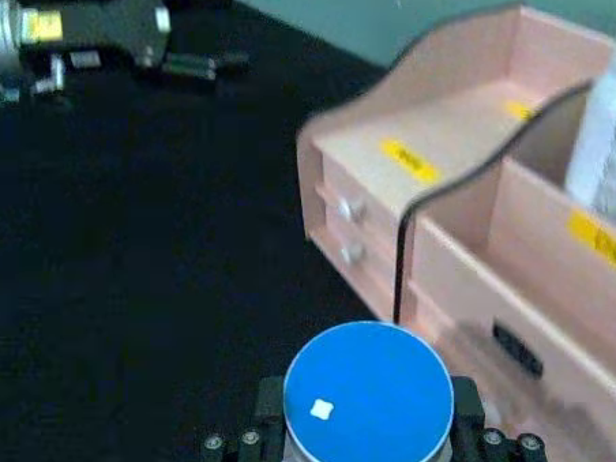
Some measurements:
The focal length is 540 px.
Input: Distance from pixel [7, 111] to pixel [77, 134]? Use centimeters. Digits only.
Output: 10.7
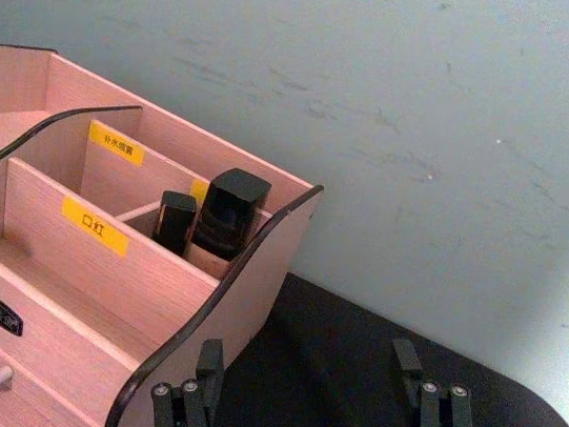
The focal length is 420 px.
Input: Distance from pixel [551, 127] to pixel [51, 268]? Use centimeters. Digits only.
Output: 39.2
